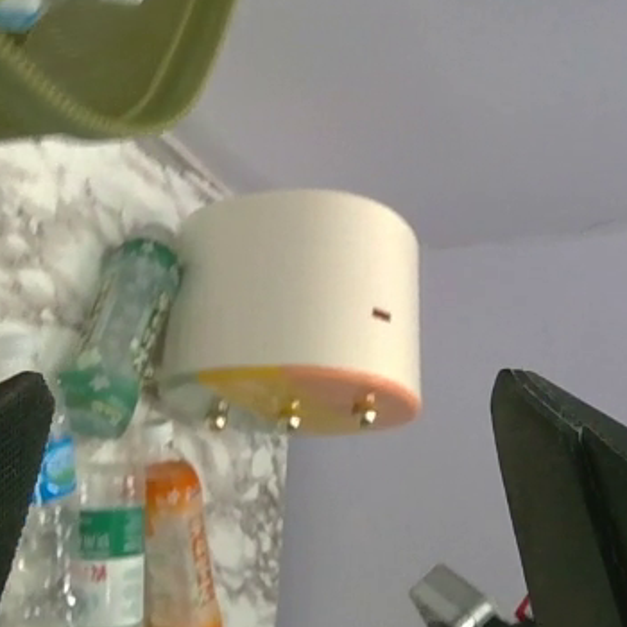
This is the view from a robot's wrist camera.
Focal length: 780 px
Can I get the width of the cream cylinder seen at 291,350 (mm)? Answer in a sentence. Answer: It measures about 222 millimetres.
Find the depth of the cream cylinder seen at 291,350. Give it in mm. Tell me briefly. Answer: 630 millimetres, roughly.
